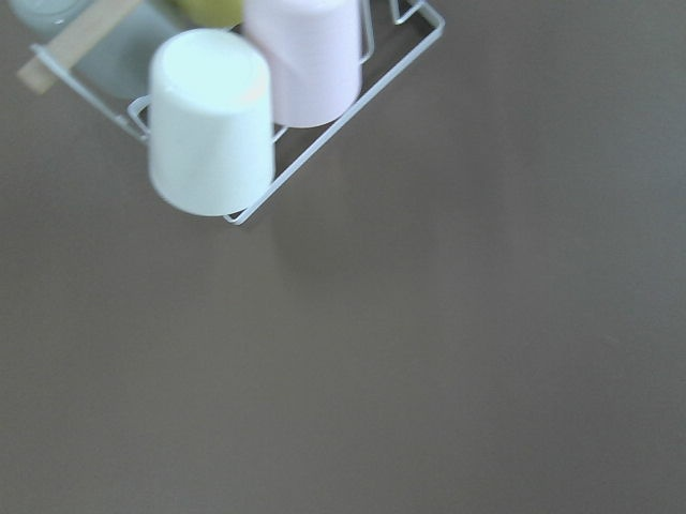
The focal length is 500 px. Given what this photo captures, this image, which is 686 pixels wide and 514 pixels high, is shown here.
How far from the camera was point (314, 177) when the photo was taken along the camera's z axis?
1.245ft

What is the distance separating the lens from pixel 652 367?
0.356 meters

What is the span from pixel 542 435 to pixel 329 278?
191 mm

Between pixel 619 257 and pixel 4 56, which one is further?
pixel 4 56

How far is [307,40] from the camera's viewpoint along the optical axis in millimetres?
234

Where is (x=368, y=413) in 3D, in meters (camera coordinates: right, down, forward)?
(0.018, 0.113, 0.366)

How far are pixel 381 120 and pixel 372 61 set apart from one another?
0.046 m

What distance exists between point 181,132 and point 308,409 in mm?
226

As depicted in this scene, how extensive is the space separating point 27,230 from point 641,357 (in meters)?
0.473

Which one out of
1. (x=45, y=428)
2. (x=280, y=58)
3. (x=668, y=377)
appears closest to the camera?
(x=280, y=58)

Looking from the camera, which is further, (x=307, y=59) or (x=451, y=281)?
(x=451, y=281)

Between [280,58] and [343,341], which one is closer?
[280,58]

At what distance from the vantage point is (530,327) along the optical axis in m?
0.363

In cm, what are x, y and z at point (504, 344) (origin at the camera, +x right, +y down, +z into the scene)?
(11.7, 6.2, 36.3)

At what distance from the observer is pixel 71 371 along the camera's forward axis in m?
0.382

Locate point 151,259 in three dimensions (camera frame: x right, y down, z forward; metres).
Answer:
(-0.148, 0.000, 0.384)

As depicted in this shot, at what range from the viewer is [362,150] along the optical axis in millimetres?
379

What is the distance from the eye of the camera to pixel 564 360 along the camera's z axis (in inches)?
14.18

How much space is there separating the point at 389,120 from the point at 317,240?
4.19 inches

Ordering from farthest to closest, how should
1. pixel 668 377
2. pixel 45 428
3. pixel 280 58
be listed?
pixel 45 428, pixel 668 377, pixel 280 58

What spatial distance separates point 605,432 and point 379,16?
34.9cm

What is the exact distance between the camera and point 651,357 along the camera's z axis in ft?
1.170

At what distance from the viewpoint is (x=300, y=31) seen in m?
0.229
